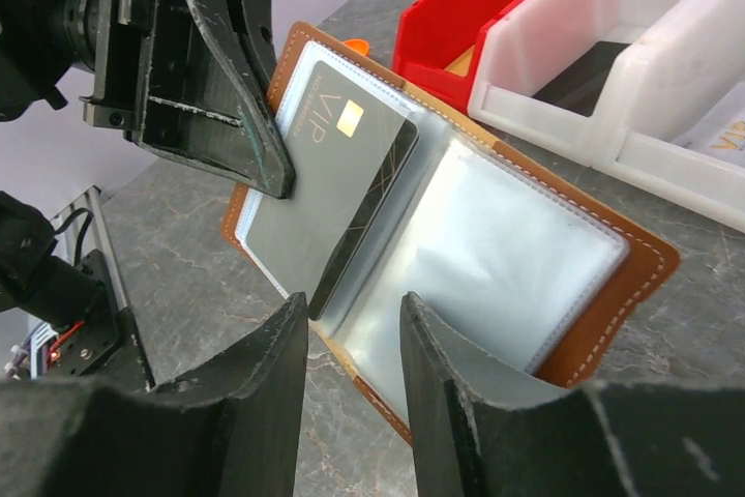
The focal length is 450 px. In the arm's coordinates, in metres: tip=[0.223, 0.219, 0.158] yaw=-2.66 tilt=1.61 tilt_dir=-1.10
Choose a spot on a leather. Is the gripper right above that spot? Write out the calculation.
Leather: at (649, 264)
Spot straight below the gripper: (378, 331)
Offset right in the picture ≈ 0.087 m
Offset up in the picture ≈ -0.009 m, ignoring height (the point only appears above the landing spot because of the viewpoint)
Picture right, in the arm's axes = (cos(yaw), sin(yaw)) = (cos(-2.66), sin(-2.66)) = (-0.886, -0.463)
Picture up, in the arm's axes = (-sin(yaw), cos(yaw)) = (0.463, -0.886)
Move = offset right × picture right + offset up × picture up = 0.087 × (-0.886, -0.463) + (-0.009) × (0.463, -0.886) = (-0.081, -0.032) m
Goal = tip + move = (0.223, 0.219) + (-0.081, -0.032) = (0.142, 0.187) m
Distance to move = √((-0.081)² + (-0.032)²) = 0.087 m
Lined up (within 0.02 m)? 0.087 ≥ 0.02, so no
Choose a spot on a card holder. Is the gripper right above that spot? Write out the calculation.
Card holder: at (533, 266)
Spot straight below the gripper: (378, 331)
Offset right in the picture ≈ 0.058 m
Offset up in the picture ≈ -0.002 m
Picture right, in the arm's axes = (cos(yaw), sin(yaw)) = (cos(-2.66), sin(-2.66)) = (-0.886, -0.463)
Picture up, in the arm's axes = (-sin(yaw), cos(yaw)) = (0.463, -0.886)
Move = offset right × picture right + offset up × picture up = 0.058 × (-0.886, -0.463) + (-0.002) × (0.463, -0.886) = (-0.052, -0.025) m
Goal = tip + move = (0.223, 0.219) + (-0.052, -0.025) = (0.171, 0.194) m
Distance to move = √((-0.052)² + (-0.025)²) = 0.058 m
Lined up (within 0.02 m)? 0.058 ≥ 0.02, so no
